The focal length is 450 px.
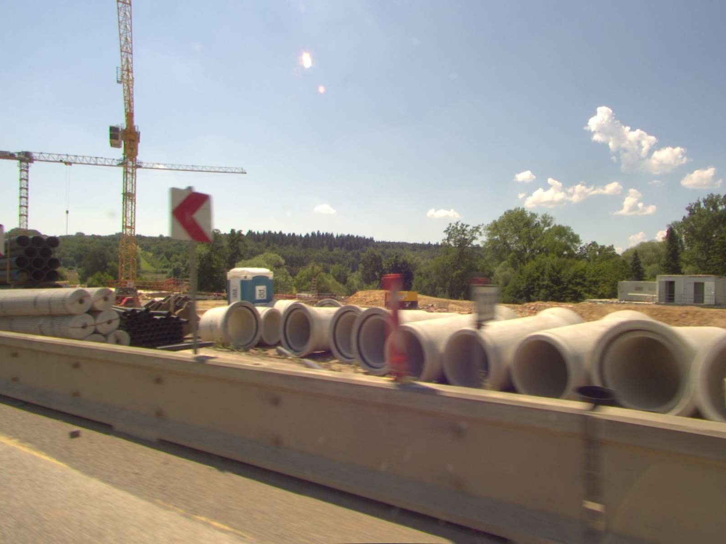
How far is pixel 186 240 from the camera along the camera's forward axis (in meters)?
4.74

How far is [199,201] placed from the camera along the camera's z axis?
4743 millimetres

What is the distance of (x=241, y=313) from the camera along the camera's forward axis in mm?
13096

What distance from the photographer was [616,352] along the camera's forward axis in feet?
19.2

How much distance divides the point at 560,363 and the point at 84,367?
689cm

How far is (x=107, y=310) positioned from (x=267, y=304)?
608 cm

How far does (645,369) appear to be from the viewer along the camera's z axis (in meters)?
6.51

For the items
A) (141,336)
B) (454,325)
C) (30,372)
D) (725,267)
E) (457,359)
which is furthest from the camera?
(725,267)

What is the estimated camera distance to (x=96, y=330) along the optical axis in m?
9.08

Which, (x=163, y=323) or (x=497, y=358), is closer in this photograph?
(x=497, y=358)

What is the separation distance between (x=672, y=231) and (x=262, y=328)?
86986 millimetres

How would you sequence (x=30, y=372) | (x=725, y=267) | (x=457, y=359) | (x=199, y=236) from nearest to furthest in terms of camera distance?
(x=199, y=236) → (x=30, y=372) → (x=457, y=359) → (x=725, y=267)

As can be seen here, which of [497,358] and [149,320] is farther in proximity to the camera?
[149,320]

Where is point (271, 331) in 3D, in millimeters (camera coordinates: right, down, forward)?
(-2873, 1796, 14195)

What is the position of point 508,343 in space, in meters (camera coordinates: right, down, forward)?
(2.35, 1.10, 7.03)

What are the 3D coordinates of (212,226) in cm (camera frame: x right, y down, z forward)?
(-160, -46, 485)

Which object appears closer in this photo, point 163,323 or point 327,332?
point 163,323

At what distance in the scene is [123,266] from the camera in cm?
7989

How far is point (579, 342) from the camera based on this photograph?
20.6 ft

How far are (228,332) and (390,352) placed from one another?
224 inches

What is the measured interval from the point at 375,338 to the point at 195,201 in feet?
18.9

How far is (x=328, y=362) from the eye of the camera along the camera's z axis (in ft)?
34.3

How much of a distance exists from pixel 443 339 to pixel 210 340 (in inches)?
297
